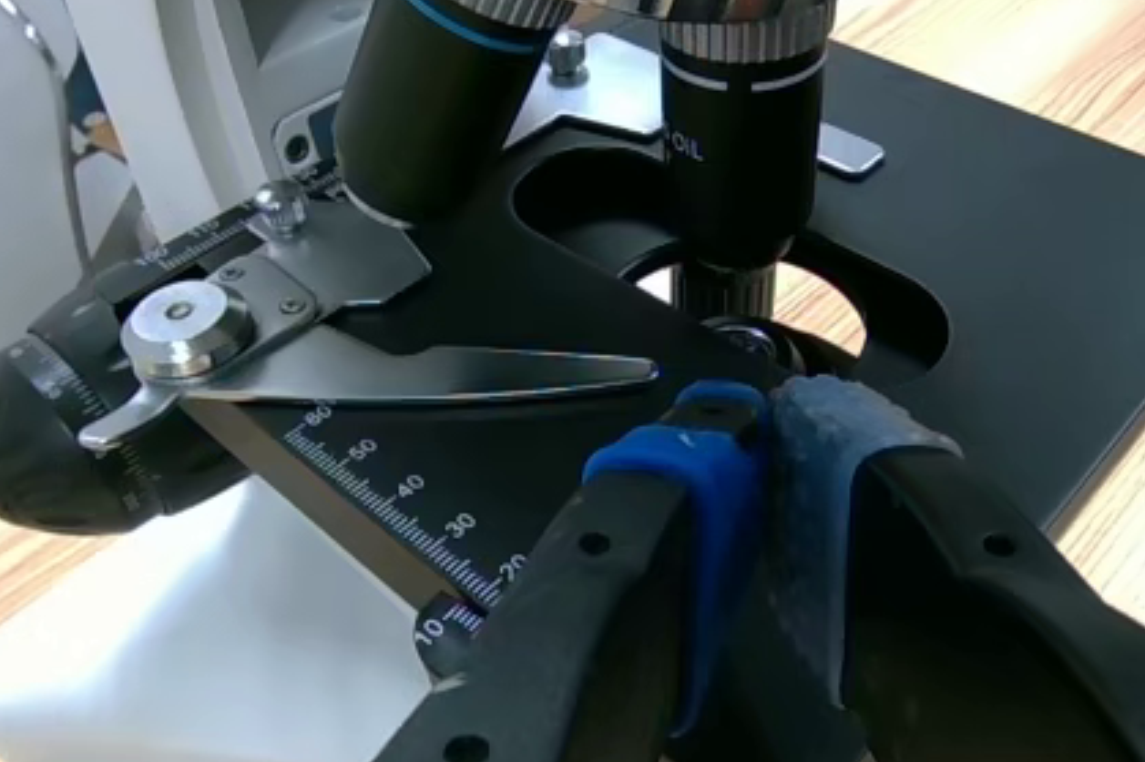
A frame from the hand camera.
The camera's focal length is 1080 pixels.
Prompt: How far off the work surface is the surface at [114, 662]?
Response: 5.0 centimetres.

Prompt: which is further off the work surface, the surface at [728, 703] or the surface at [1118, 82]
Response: The surface at [728, 703].

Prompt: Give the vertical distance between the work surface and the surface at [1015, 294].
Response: 18.4 centimetres.

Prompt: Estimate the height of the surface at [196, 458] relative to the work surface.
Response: 12.4 centimetres.

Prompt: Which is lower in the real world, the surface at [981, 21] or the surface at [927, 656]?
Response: The surface at [981, 21].

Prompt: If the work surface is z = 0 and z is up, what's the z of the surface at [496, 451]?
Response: 18.4 centimetres.

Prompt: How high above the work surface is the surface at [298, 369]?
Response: 18.5 centimetres.

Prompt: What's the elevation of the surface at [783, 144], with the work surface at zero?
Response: 21.0 centimetres.

